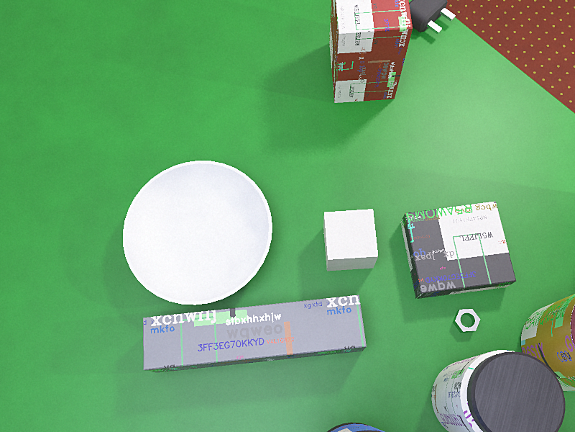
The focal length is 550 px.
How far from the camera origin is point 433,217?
50.2cm

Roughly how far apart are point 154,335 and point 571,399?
14.16 inches

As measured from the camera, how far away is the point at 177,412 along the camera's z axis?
19.14 inches

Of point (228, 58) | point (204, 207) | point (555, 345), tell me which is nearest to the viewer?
point (555, 345)

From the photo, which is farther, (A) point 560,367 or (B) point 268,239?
(B) point 268,239

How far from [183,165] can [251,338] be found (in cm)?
17.6

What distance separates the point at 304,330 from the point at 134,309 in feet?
0.546

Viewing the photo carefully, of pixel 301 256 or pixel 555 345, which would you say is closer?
pixel 555 345

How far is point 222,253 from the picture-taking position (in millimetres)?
526

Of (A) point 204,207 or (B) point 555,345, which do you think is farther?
(A) point 204,207

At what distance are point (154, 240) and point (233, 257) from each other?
0.257ft

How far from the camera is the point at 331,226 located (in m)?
0.489

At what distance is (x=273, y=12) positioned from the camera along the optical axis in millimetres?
617

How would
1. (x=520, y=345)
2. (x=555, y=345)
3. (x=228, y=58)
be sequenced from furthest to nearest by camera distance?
(x=228, y=58)
(x=520, y=345)
(x=555, y=345)

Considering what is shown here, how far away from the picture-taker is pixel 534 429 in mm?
353

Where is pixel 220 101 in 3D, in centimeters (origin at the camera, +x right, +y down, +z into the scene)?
(-7.1, -12.1, 58.4)

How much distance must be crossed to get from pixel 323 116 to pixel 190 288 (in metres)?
0.220

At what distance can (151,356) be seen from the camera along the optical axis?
1.512ft

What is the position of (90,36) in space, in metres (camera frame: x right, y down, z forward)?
(-0.220, -0.200, 0.618)

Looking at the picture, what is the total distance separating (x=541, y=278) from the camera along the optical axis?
50.8 cm

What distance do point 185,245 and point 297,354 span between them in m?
0.153

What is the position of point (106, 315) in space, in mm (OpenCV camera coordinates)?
(-168, 93, 517)

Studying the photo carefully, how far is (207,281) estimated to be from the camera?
1.690 ft
